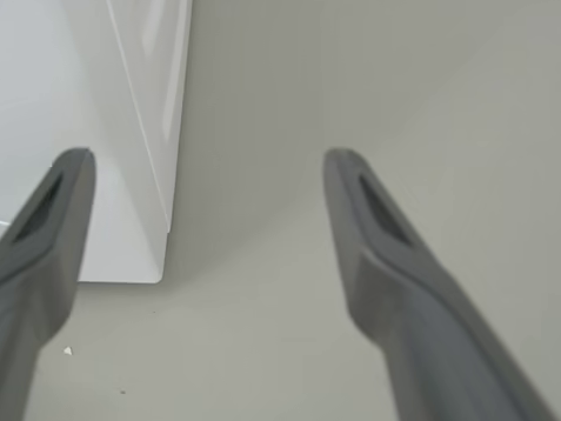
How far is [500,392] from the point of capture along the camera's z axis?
74mm

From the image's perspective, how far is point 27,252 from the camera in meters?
0.081

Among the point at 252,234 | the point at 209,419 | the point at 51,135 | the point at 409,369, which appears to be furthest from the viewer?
the point at 252,234

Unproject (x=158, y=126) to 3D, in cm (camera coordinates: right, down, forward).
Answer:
(-9.4, -6.4, 43.3)

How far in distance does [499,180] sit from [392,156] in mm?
92

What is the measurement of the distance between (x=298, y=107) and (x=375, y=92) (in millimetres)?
79

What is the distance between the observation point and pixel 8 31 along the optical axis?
212 mm

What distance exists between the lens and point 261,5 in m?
0.653

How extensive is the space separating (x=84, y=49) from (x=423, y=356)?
8.28 inches

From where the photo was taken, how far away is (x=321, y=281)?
490 millimetres

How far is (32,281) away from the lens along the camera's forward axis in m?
0.079

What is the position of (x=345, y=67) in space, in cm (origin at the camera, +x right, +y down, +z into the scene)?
(6.6, -14.9, 60.3)

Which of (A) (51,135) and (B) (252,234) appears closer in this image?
(A) (51,135)

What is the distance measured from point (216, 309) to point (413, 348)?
1.323 feet

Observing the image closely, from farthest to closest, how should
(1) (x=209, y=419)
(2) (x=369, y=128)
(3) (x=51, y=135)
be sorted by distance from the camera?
(2) (x=369, y=128)
(1) (x=209, y=419)
(3) (x=51, y=135)

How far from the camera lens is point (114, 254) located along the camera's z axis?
40.3 centimetres

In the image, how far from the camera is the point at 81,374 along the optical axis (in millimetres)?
447

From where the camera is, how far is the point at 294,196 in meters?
0.527

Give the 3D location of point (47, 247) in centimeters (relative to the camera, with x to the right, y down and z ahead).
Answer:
(-3.4, 0.6, 8.3)

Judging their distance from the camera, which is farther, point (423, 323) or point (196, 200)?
point (196, 200)

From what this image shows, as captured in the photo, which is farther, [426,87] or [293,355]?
[426,87]

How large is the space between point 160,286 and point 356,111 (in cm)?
25.4

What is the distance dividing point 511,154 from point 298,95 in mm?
202
